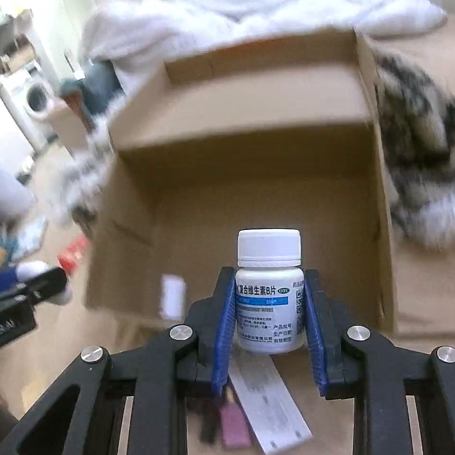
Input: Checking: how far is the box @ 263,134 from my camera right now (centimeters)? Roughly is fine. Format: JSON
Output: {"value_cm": 27}
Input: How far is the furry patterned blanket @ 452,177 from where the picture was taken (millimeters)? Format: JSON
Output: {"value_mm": 323}
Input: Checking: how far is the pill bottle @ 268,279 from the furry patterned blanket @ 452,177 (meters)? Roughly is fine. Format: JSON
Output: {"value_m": 0.33}
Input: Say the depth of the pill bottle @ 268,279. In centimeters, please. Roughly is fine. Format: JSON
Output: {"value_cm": 10}
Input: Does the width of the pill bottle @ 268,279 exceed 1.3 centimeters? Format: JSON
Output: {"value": true}
